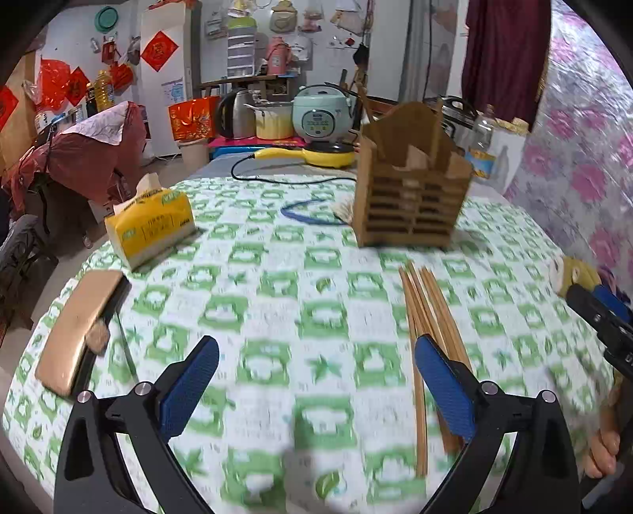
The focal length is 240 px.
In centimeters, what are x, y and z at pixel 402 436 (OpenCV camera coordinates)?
(6.2, 12.2, 14.0)

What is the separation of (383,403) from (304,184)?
43.0cm

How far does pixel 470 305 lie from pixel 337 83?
237.8 cm

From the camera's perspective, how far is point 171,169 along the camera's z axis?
1771 millimetres

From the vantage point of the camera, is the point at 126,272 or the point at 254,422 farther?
the point at 126,272

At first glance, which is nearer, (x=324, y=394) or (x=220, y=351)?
(x=324, y=394)

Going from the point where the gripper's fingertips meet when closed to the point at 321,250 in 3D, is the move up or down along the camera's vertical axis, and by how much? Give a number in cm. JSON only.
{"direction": "up", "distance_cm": 5.8}

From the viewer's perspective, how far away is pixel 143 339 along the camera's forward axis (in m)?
0.18

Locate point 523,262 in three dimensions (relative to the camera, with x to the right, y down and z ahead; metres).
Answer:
(0.364, -0.012, 0.318)

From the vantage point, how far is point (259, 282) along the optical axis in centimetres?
25.6

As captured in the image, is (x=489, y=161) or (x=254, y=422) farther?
(x=489, y=161)

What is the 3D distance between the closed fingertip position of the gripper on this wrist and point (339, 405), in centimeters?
7.5

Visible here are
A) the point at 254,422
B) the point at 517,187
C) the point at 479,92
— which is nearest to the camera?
the point at 254,422

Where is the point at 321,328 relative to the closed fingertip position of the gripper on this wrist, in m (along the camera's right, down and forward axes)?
(0.003, 0.019, 0.085)

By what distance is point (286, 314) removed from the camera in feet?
0.74

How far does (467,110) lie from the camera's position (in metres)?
0.70

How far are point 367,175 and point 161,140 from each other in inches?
101.99

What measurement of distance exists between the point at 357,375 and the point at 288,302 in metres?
0.10

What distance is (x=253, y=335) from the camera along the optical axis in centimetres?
20.4

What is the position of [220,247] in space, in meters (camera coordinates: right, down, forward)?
(-0.127, -0.028, 0.300)

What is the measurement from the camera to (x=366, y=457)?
0.13 metres

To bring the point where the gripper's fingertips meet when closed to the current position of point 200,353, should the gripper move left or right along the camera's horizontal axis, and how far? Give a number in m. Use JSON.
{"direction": "left", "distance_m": 0.050}

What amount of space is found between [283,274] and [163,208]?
18.5 centimetres

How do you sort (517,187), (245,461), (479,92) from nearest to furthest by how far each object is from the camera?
(245,461)
(517,187)
(479,92)

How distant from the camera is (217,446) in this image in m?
0.12

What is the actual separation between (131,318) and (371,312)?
25.1cm

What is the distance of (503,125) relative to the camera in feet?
1.99
